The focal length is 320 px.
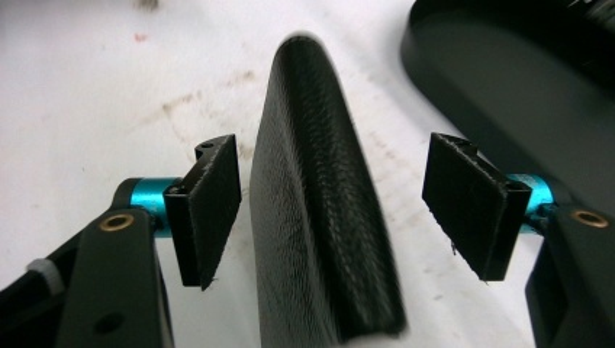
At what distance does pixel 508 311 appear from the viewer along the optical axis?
167mm

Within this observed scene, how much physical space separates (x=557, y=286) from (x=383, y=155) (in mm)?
157

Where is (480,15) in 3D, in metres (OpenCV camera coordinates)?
(0.164, -0.150, 0.296)

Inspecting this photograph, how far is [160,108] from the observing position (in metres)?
0.24

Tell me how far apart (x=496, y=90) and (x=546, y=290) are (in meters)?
0.22

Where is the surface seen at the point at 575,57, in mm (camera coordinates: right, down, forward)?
(230, -100, 268)

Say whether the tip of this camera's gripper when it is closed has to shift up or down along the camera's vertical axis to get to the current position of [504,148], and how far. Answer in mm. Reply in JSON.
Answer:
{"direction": "up", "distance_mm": 23}

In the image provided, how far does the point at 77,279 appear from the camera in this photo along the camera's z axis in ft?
0.18

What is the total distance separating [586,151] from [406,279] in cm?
16.3

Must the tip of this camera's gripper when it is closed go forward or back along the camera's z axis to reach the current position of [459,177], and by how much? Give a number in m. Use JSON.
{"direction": "back", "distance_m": 0.019}

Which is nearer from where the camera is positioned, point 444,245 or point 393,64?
point 444,245

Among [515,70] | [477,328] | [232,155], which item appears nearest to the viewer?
[232,155]

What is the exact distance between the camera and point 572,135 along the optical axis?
0.736 ft

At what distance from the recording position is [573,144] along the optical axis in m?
0.22

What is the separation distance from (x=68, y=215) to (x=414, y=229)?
0.21 m

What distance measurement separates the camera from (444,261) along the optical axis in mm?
180

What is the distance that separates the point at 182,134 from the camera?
8.83 inches

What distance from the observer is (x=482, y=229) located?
0.275ft

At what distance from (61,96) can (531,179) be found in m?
0.30

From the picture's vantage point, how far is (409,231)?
189 millimetres

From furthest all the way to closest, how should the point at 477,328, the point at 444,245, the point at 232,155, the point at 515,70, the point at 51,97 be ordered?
the point at 515,70 > the point at 51,97 > the point at 444,245 > the point at 477,328 > the point at 232,155

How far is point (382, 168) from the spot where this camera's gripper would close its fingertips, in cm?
10.8

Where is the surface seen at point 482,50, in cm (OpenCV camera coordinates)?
(15.3, -10.8, 27.3)

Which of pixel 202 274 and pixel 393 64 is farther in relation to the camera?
pixel 393 64

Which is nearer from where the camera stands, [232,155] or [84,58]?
[232,155]

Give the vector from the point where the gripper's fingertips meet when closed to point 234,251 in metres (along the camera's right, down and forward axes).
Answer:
(-0.051, 0.038, 0.069)

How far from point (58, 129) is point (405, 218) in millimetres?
248
